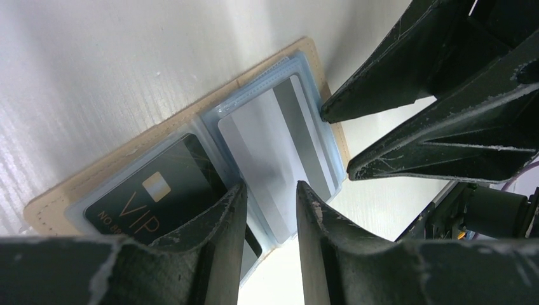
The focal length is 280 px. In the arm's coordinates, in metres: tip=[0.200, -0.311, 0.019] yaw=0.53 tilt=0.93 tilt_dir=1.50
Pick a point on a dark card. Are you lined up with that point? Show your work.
Dark card: pixel (175, 187)
Where the gripper would land, going straight down: (267, 186)
Gap right in the picture ≈ -0.050 m
Gap up in the picture ≈ 0.008 m
Picture right, in the arm's axes = (cos(yaw), sin(yaw)) = (cos(0.53), sin(0.53)) = (0.863, 0.506)
Picture up, in the arm's axes = (-sin(yaw), cos(yaw)) = (-0.506, 0.863)
Move = gap right · picture right + gap up · picture up = -0.050 · (0.863, 0.506) + 0.008 · (-0.506, 0.863) = (-0.047, -0.018) m
Goal = tip + move = (0.200, -0.311) + (-0.047, -0.018) = (0.153, -0.329) m
Length of the move = √((-0.047)² + (-0.018)²) = 0.050 m
Lined up (within 0.02 m)? 0.050 ≥ 0.02, so no
